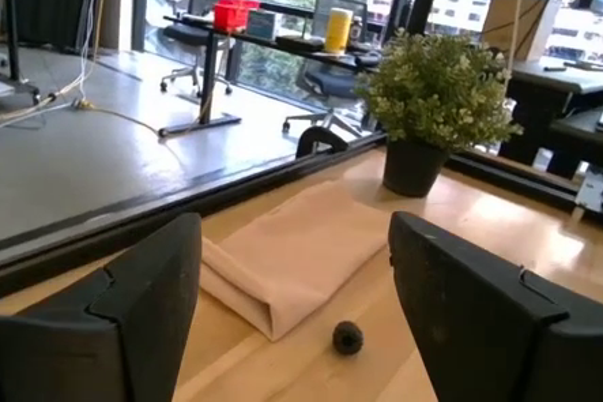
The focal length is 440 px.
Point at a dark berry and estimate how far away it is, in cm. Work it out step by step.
Pixel: (349, 338)
Edge pixels: (348, 320), (348, 354)
Size in pixels = 354 - 320 = 34 px
Physical size ≈ 2.4 cm
Distance = focal length × physical size / size in pixels = 440 × 2.4 / 34 = 31.1 cm
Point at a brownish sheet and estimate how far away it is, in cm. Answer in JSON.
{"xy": [300, 252], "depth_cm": 42.7}
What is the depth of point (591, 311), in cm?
6.0
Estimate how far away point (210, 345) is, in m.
0.313
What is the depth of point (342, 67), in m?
2.009
